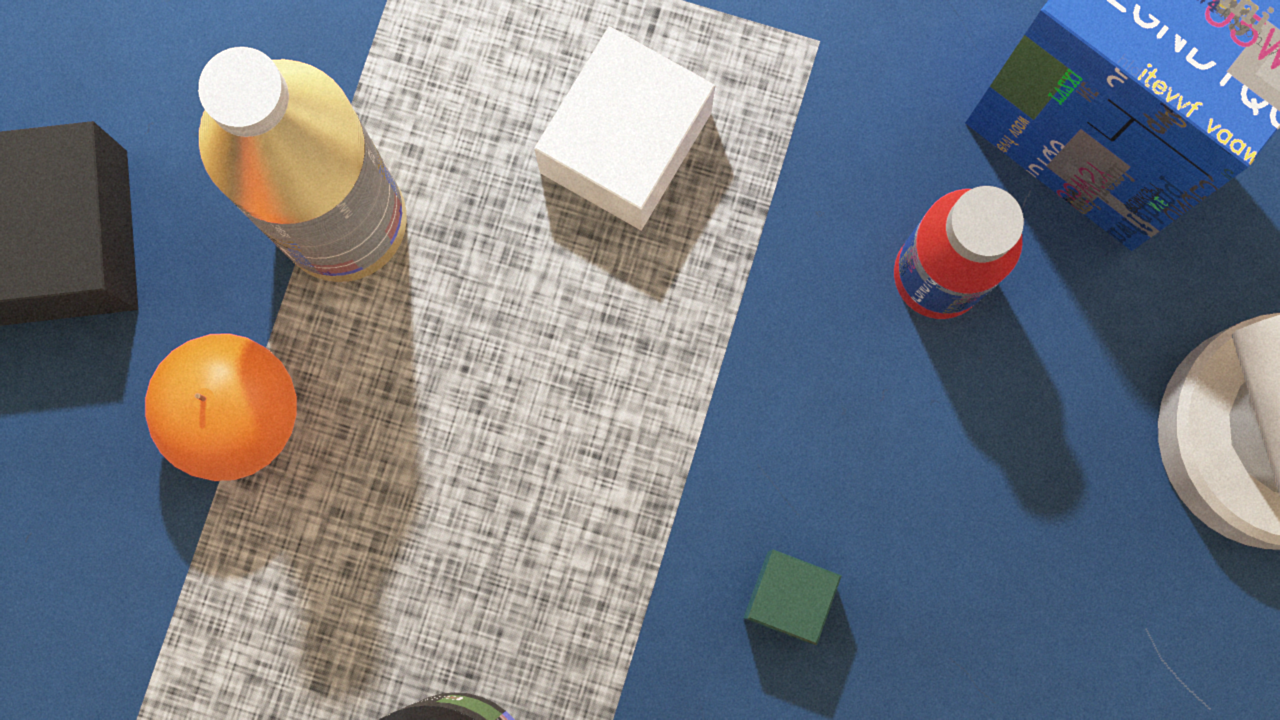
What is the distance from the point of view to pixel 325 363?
775 mm

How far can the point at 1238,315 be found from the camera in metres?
0.778

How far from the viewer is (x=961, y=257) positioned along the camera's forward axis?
2.257 feet

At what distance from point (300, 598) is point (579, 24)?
0.310m

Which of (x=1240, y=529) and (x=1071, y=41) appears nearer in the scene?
(x=1071, y=41)

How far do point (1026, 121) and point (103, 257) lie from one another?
426 millimetres

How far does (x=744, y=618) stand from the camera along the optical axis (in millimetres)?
753

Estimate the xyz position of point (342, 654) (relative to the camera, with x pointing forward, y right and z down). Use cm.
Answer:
(75.4, -13.9, 13.8)

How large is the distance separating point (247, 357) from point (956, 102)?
1.188ft

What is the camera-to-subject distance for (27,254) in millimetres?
731

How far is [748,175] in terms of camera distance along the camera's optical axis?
0.788m

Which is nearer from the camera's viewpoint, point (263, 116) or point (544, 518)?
point (263, 116)

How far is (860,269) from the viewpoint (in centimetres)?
78.2

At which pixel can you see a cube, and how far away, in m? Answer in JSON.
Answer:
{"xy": [792, 597], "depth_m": 0.725}

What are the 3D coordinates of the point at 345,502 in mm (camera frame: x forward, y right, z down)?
(764, -140, 68)

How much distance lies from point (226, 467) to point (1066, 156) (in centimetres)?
40.7

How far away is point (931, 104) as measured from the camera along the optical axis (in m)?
0.794
